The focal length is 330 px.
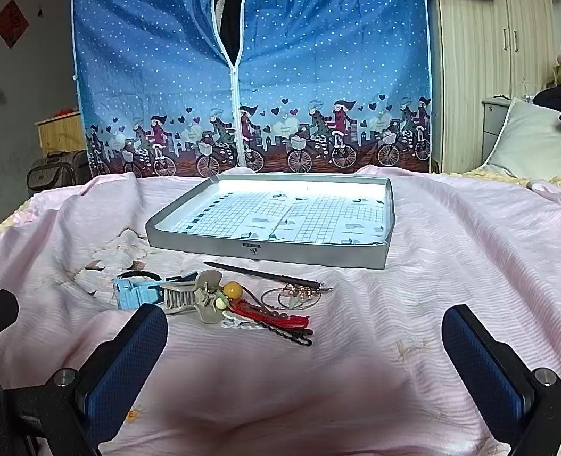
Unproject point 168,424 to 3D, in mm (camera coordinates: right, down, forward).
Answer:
(-74, 127, 176)

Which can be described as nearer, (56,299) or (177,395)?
(177,395)

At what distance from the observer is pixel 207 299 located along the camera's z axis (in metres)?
0.288

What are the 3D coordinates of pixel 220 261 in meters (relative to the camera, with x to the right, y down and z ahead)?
(-0.078, 0.043, 0.419)

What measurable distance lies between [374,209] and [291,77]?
2.590 feet

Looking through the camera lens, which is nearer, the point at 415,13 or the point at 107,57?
the point at 415,13

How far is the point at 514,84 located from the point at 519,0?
423 mm

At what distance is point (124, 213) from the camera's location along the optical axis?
0.537 metres

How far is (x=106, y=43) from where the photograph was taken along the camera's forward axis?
1.091 meters

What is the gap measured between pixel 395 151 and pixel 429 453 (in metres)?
1.210

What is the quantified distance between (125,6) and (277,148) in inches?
36.14

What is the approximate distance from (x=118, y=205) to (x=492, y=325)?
2.039 feet

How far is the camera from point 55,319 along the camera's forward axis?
24.5cm

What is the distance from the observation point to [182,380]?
208 millimetres

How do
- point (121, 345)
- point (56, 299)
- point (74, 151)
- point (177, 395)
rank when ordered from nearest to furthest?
point (121, 345), point (177, 395), point (56, 299), point (74, 151)

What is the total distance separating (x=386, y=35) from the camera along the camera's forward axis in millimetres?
1010

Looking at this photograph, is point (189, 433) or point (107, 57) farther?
point (107, 57)

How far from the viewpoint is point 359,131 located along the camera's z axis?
3.828 ft

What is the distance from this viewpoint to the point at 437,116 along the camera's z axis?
119.1cm

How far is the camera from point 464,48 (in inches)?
41.22

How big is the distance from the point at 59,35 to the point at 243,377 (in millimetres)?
3087

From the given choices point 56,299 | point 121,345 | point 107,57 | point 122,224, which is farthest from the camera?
point 107,57

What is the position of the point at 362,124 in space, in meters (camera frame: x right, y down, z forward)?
(0.304, -0.386, 1.154)
